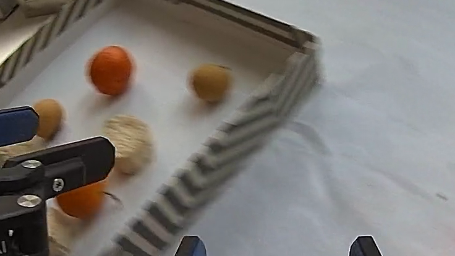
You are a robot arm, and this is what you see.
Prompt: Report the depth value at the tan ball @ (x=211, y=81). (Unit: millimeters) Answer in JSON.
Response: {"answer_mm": 219}

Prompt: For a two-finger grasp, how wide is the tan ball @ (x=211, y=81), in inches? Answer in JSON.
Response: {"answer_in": 1.0}

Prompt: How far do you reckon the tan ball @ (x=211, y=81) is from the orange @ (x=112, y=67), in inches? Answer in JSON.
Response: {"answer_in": 2.9}

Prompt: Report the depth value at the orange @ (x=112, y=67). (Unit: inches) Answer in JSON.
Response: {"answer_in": 9.2}

